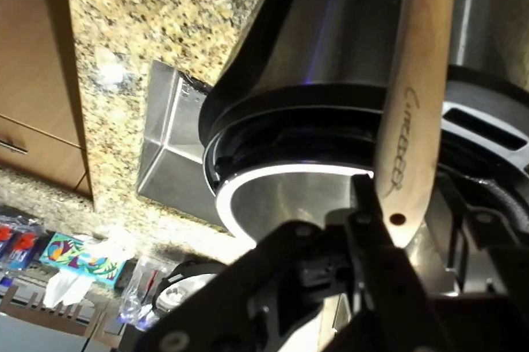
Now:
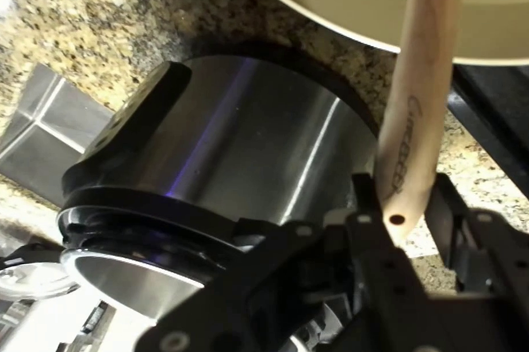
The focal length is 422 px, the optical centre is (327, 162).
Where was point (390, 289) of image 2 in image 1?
on the gripper
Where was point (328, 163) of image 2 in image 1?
[482, 26]
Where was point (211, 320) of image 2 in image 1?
on the gripper
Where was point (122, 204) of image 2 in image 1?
[264, 107]
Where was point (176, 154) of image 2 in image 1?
[306, 49]
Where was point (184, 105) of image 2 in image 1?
[300, 8]
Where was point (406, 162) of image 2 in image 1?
moved
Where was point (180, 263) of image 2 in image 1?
[343, 155]
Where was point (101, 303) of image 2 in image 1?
hidden
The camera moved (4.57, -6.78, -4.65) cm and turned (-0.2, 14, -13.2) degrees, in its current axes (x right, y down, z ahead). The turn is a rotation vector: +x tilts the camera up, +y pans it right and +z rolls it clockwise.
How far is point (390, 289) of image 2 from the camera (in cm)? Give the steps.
Same point in image 1: it moves with the camera, so can't triangulate
Estimated depth ≈ 8.9 cm
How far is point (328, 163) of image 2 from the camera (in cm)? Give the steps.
Same point in image 1: (482, 26)
Lens distortion: small
With the camera's turn undone = (482, 26) rotated by (0.2, -14, 13.2) degrees = (398, 58)
Disparity in y = 58 - 163 = -105 px
Pixels from centre = 58 - 162 = -104 px
Depth = (focal length · move down - pixels from centre · move ahead) / disparity = (422 · (-6.78) - (-104) · (-4.65)) / (-105) = (-2861.16 - 483.6) / (-105) = -3344.76 / (-105) = 31.9 cm
